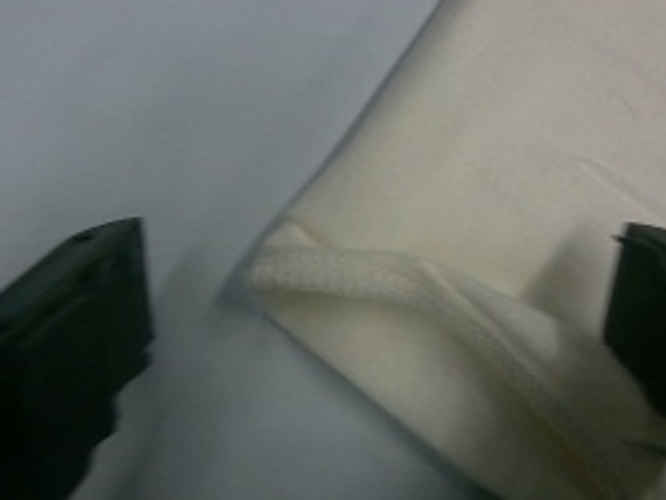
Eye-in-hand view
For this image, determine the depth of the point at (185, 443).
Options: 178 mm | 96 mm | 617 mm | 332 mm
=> 96 mm
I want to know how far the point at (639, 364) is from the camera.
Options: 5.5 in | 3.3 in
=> 3.3 in
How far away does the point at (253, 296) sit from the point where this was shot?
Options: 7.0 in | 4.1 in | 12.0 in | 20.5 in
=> 4.1 in
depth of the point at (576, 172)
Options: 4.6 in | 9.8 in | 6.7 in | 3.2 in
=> 4.6 in
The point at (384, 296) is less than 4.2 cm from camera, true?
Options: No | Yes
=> No
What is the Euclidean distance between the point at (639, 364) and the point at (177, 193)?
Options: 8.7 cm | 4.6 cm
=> 8.7 cm
